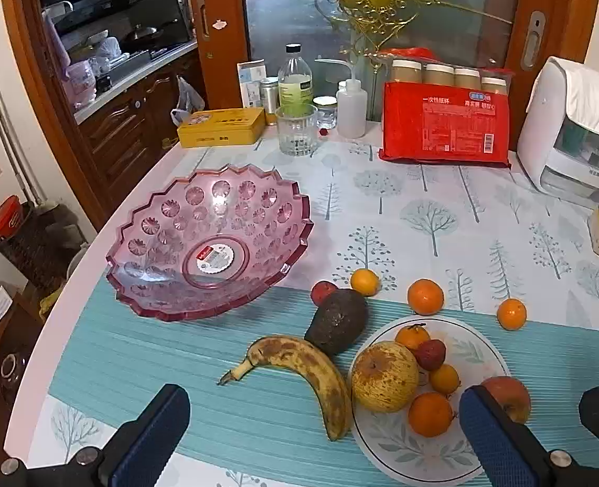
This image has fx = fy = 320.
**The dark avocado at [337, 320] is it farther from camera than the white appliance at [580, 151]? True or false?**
False

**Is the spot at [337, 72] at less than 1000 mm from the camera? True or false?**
True

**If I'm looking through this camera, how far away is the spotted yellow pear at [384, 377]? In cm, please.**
Approximately 26.8 cm.

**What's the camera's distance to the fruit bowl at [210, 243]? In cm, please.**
Maybe 47.7 cm.

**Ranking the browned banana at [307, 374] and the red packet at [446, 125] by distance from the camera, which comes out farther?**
The red packet lies farther out.

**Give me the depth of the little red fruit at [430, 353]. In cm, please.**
Looks like 28.5 cm.

